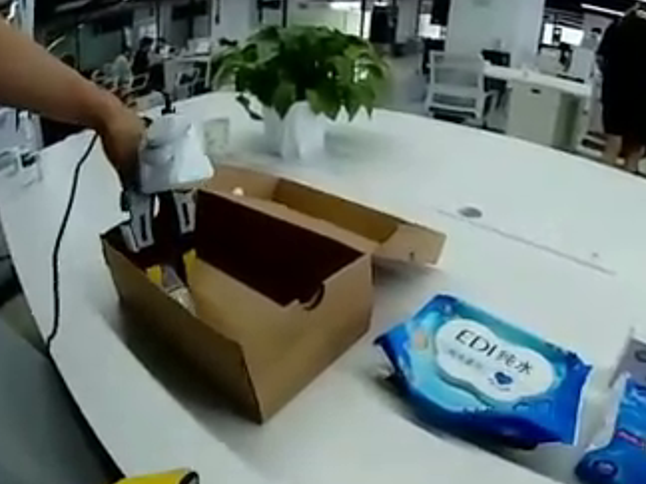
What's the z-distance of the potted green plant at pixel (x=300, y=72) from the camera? 82.2 cm
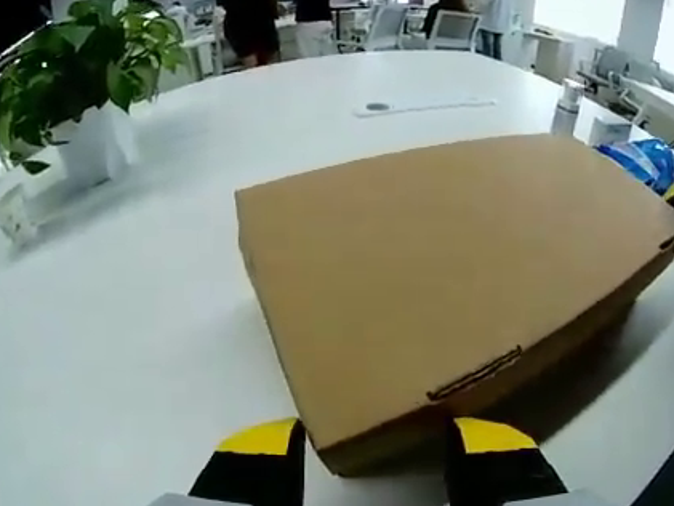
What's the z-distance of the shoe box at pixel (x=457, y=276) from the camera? 13.1 cm
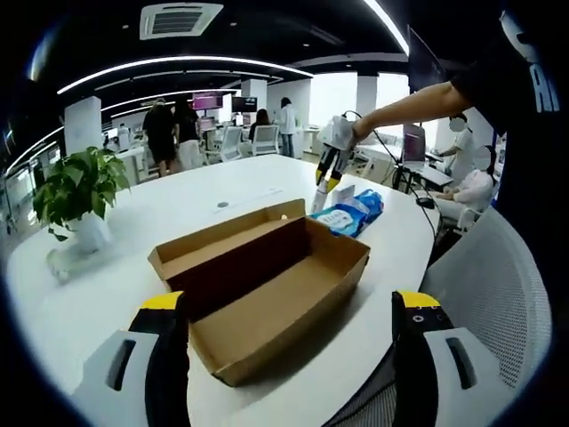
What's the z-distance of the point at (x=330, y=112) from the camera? 510.2 cm
